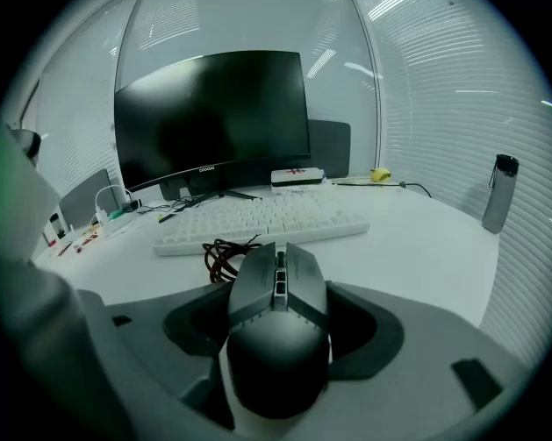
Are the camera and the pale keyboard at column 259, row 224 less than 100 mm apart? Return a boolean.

False

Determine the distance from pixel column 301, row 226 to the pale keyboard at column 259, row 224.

About 64 mm, straight-line.

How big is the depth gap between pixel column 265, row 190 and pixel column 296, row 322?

375 mm more distance.

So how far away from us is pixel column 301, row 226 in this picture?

About 192 mm.

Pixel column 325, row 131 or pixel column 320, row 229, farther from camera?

Pixel column 325, row 131 is further.

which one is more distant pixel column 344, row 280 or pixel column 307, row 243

Pixel column 307, row 243 is more distant.

